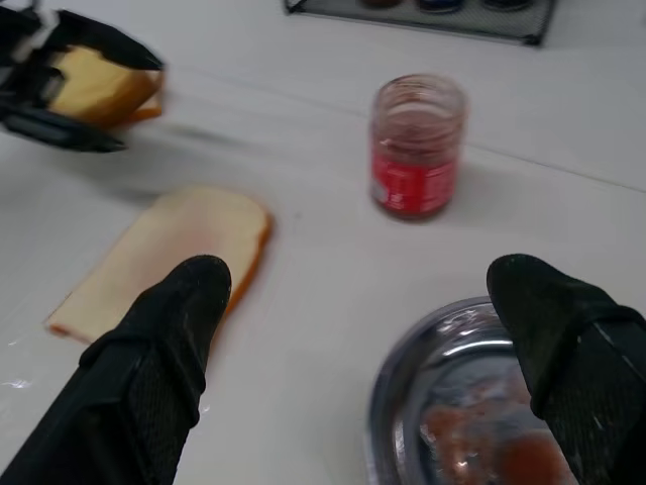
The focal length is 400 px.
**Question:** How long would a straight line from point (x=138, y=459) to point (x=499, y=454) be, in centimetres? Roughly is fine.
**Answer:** 18 centimetres

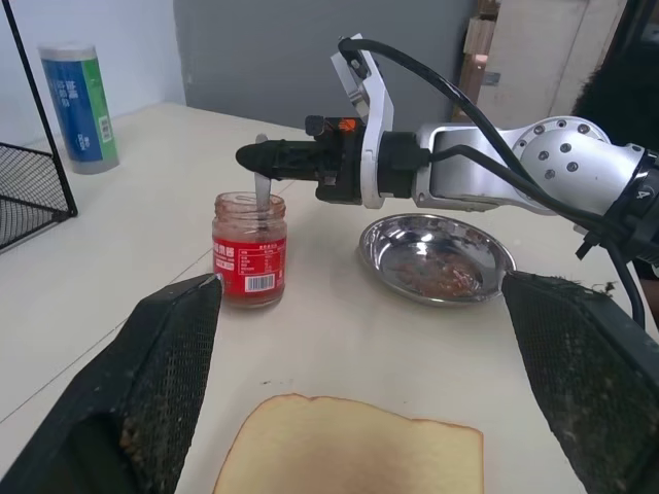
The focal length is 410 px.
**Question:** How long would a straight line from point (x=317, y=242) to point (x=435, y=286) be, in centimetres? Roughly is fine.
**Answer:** 12 centimetres

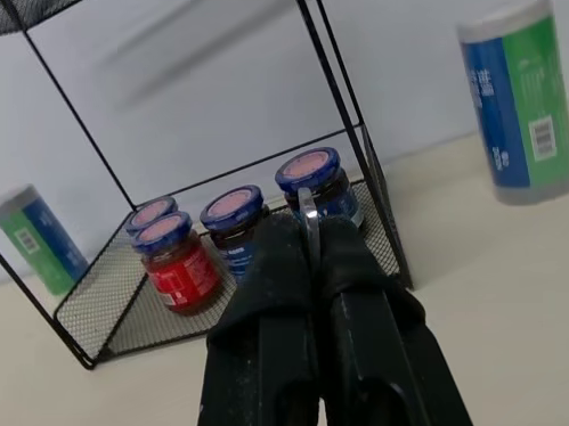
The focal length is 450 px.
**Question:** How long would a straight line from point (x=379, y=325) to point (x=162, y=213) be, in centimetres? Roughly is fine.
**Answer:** 39 centimetres

